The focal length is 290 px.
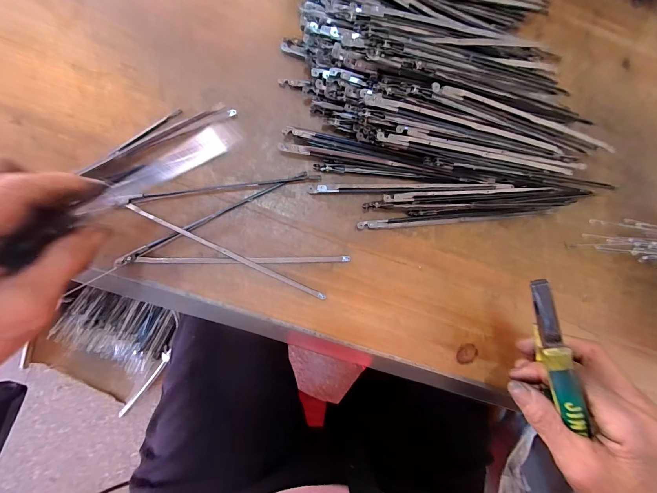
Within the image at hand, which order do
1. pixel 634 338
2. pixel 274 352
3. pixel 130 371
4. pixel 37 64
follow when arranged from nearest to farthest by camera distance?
pixel 37 64, pixel 634 338, pixel 274 352, pixel 130 371

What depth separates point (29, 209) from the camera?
152 mm

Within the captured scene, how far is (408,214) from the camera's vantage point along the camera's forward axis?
0.869ft

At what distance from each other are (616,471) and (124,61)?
0.467 metres

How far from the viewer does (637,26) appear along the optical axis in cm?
30.4

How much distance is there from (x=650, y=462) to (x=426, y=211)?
0.696ft

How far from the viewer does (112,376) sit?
781 millimetres

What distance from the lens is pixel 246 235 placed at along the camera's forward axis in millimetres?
255

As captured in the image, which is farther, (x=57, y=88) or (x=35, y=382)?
(x=35, y=382)

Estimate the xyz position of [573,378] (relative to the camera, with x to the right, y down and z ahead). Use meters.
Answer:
(0.164, 0.089, 0.198)

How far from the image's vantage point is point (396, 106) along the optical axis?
23.0 cm

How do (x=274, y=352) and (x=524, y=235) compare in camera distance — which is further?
(x=274, y=352)

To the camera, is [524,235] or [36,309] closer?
[36,309]

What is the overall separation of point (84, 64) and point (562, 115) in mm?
410

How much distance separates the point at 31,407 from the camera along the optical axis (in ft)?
2.604

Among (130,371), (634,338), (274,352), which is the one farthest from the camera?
(130,371)

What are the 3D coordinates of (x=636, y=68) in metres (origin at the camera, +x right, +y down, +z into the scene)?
(0.315, -0.183, 0.302)

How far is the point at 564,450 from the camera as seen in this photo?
19.8 centimetres

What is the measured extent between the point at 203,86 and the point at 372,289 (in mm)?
232

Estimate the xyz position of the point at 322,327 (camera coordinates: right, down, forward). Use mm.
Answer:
(-6, 71, 260)

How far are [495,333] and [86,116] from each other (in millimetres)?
407

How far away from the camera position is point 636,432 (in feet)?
0.595

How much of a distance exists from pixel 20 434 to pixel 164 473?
88.5cm
